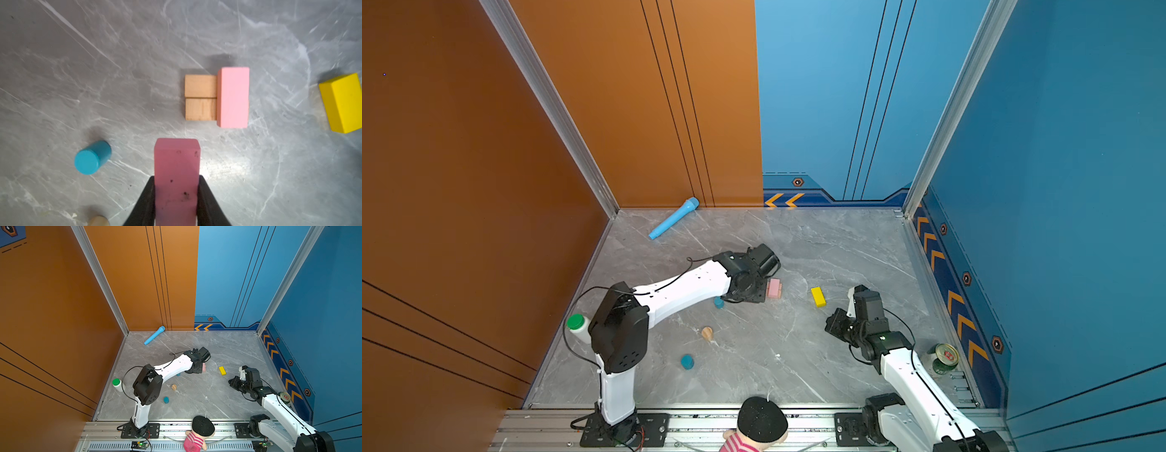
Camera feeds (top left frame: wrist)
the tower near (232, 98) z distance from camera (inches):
5.3
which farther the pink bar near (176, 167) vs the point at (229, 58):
point at (229, 58)
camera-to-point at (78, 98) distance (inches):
6.6
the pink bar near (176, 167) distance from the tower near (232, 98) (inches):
3.7
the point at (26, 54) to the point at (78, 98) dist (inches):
3.3
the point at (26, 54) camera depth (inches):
6.5
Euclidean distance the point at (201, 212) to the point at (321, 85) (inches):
8.0
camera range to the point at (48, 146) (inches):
6.9
